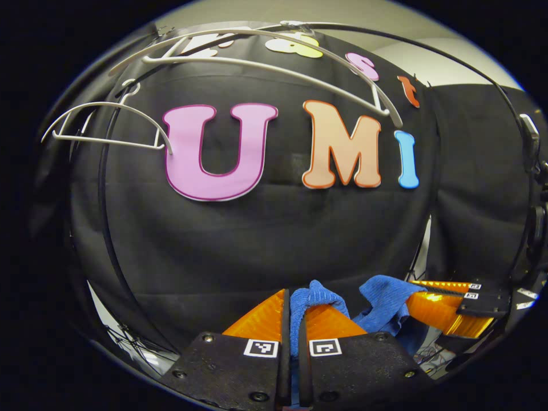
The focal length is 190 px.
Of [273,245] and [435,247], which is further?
[435,247]

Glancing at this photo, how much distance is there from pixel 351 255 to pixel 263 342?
0.598 m

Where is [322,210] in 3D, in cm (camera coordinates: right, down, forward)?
(14.7, 1.8, 53.5)

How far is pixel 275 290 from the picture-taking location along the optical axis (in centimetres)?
52.0

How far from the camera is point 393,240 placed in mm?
638

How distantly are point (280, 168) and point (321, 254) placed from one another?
326mm

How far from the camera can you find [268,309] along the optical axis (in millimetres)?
109

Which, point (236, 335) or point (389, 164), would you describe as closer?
point (236, 335)

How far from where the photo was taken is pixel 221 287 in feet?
1.587

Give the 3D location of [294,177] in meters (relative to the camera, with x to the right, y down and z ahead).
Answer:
(0.056, -0.091, 0.506)

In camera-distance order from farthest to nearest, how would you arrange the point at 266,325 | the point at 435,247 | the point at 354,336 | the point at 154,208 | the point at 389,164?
the point at 435,247 > the point at 389,164 > the point at 154,208 > the point at 266,325 > the point at 354,336

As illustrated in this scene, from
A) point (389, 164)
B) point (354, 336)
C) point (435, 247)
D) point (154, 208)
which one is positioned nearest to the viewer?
point (354, 336)

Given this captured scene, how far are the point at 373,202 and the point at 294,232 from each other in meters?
0.317

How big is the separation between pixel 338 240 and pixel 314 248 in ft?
0.301

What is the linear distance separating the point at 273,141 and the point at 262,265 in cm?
40.4

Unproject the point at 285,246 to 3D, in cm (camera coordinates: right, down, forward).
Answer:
(3.3, 13.4, 51.6)

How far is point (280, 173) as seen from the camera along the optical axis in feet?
1.632

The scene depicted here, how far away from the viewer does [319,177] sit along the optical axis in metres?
0.514

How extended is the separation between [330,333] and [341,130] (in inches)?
23.09

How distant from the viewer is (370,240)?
59.7cm

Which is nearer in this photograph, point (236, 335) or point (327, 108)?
point (236, 335)

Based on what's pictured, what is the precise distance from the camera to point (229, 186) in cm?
46.9

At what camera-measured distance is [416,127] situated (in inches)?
24.31
